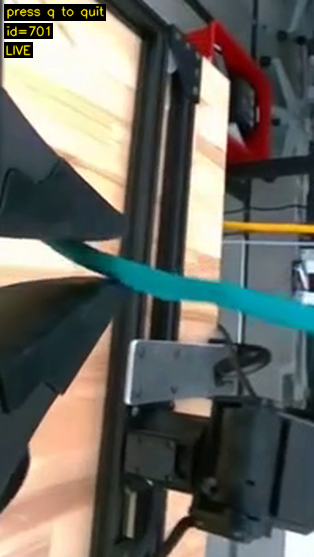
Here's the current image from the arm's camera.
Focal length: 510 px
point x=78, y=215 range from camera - 8.0 centimeters
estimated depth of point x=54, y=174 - 7.1 centimeters
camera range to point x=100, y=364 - 42.8 centimeters
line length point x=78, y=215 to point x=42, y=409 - 2.8 centimeters
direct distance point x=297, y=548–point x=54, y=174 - 314.2 centimeters
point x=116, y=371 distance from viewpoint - 42.7 centimeters
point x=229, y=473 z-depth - 35.9 centimeters
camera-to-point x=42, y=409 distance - 7.3 centimeters
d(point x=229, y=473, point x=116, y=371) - 11.9 centimeters
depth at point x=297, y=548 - 280.0 centimeters
